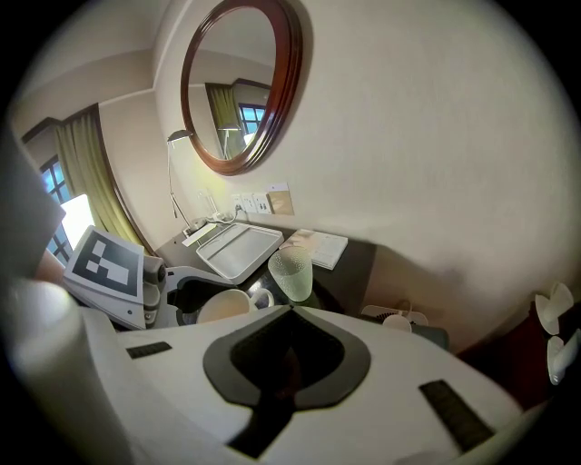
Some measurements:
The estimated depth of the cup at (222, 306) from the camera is 16.8 centimeters.
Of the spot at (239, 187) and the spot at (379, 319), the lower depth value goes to the spot at (379, 319).
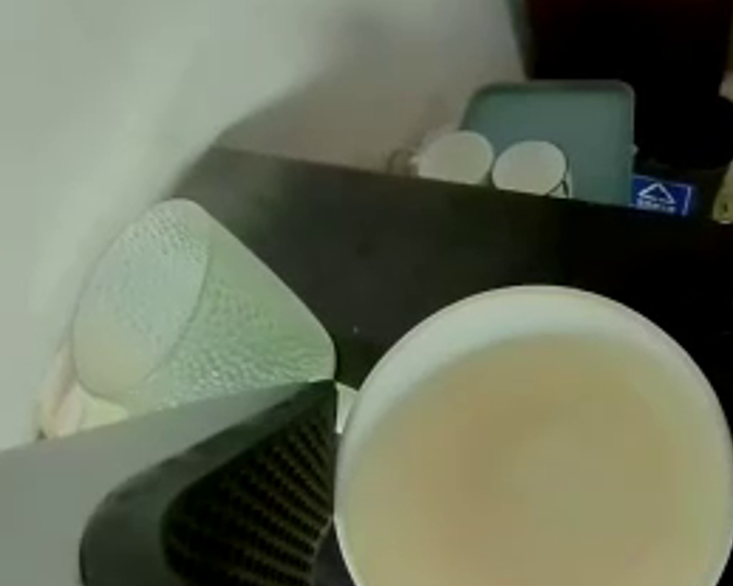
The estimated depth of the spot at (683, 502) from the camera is 6.9 centimeters.
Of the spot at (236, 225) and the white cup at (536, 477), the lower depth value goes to the white cup at (536, 477).
